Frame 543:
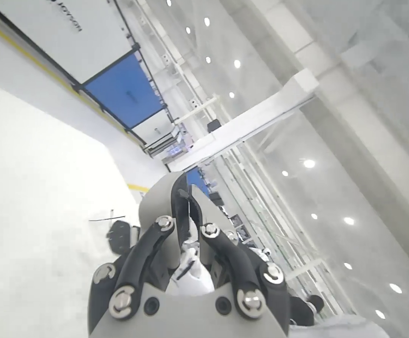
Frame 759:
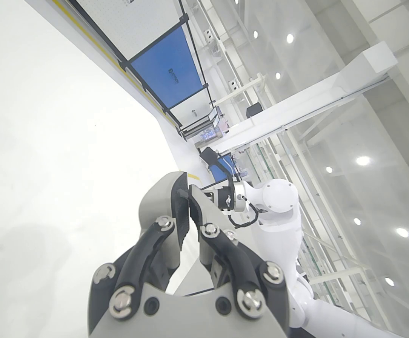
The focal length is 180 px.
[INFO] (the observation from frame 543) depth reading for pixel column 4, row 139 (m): 0.30
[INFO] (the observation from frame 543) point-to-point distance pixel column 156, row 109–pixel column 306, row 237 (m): 4.59
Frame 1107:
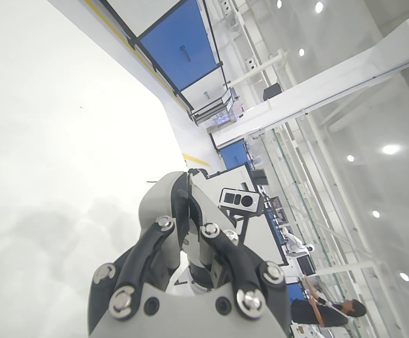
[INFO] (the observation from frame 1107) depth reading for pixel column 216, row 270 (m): 0.08
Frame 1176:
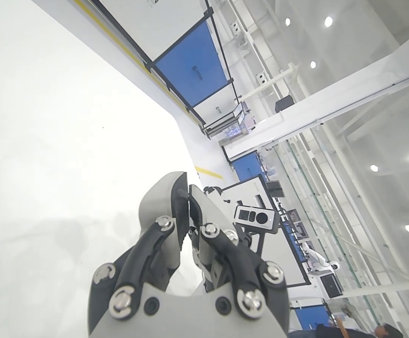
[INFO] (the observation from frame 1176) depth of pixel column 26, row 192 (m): 0.16
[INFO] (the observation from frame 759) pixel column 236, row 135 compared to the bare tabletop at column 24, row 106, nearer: bare tabletop at column 24, row 106
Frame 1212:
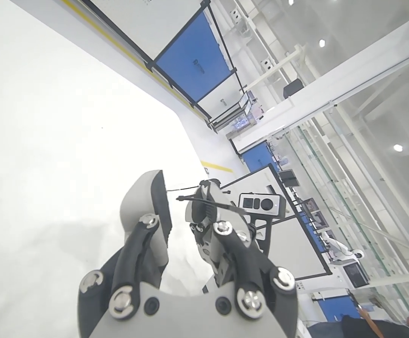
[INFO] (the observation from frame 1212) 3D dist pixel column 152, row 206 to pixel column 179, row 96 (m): 3.23
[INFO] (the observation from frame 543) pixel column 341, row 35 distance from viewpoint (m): 2.37
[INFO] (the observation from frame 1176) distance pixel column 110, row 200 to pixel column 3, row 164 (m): 0.13
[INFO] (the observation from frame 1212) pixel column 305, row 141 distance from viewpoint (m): 4.43
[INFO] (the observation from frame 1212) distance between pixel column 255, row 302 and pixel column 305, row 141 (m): 5.01
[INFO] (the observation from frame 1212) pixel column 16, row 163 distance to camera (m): 0.17
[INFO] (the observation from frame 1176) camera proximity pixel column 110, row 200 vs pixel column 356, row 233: pixel column 110, row 200
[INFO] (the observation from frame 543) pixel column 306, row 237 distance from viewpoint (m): 4.48
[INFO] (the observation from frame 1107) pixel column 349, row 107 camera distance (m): 3.37
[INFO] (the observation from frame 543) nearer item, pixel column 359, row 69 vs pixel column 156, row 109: pixel column 359, row 69
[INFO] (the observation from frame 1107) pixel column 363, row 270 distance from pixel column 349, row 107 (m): 3.46
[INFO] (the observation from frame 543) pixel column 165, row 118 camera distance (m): 3.72
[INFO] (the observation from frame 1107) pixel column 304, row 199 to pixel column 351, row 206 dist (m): 0.93
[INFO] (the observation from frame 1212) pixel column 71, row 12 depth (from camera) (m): 1.46
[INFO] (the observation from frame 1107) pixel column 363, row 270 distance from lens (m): 3.85
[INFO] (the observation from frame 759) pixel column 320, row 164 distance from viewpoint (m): 4.12
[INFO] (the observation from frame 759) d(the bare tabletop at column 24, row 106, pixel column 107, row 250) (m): 0.22
